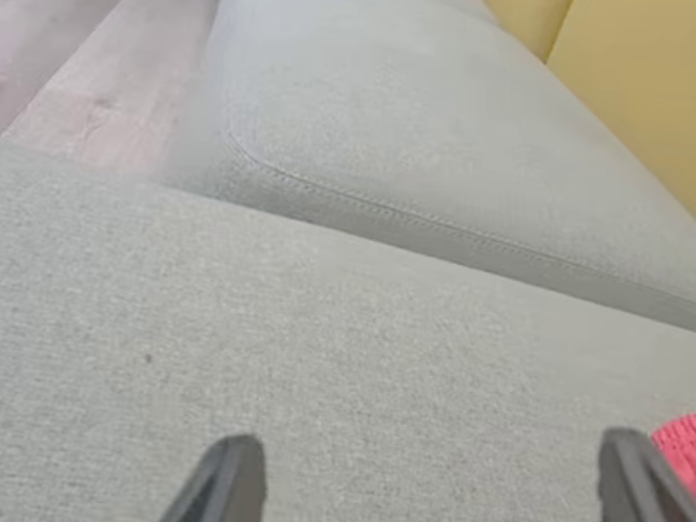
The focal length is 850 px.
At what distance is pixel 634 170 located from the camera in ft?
3.17

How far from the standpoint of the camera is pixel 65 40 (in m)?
1.75

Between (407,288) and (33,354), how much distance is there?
0.638ft

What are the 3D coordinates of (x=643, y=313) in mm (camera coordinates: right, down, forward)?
(258, 46, 728)

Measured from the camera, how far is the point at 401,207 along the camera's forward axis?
0.68 m

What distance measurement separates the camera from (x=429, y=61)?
997mm

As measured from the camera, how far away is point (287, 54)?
87.0 centimetres

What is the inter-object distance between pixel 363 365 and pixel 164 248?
4.45 inches

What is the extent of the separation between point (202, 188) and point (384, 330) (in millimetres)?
345

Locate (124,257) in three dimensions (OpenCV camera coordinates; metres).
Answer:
(-0.097, -0.001, 0.383)

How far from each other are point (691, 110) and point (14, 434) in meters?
1.00

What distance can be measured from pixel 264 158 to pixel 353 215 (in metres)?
0.08

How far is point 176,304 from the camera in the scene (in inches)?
14.10

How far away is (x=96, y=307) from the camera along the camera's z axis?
1.116 ft

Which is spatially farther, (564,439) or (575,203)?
(575,203)

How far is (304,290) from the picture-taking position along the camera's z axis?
402 millimetres

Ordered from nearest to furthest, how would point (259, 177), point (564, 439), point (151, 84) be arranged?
point (564, 439) < point (259, 177) < point (151, 84)

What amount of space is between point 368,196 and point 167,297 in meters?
0.33

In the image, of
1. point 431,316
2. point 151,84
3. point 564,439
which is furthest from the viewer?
point 151,84

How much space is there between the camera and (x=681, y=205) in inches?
40.18

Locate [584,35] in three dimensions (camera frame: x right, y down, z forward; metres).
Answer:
(0.404, -0.386, 1.460)

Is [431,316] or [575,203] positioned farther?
[575,203]
